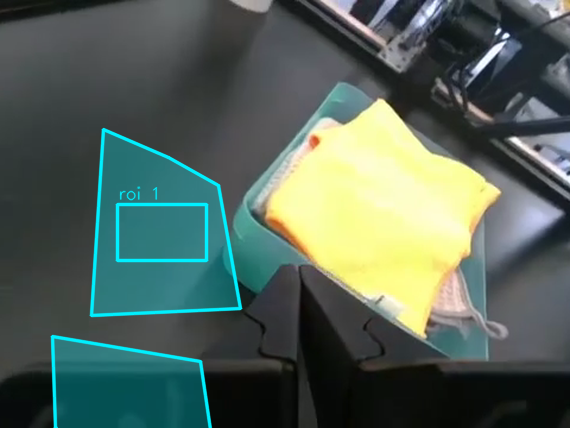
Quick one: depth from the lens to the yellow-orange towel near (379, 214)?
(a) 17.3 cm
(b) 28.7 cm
(b) 28.7 cm
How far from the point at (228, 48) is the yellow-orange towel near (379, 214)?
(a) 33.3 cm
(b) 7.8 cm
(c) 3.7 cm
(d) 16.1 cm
(a) 33.3 cm
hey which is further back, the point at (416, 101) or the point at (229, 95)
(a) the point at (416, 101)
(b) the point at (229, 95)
(a) the point at (416, 101)
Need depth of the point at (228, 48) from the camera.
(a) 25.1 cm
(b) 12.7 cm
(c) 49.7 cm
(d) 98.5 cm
(c) 49.7 cm
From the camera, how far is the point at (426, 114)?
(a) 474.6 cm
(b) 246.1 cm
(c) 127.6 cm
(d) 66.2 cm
(d) 66.2 cm
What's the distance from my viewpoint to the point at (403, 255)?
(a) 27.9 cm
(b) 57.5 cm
(a) 27.9 cm
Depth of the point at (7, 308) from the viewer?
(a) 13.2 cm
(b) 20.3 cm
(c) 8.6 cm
(b) 20.3 cm
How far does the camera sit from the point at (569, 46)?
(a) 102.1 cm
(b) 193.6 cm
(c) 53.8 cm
(a) 102.1 cm
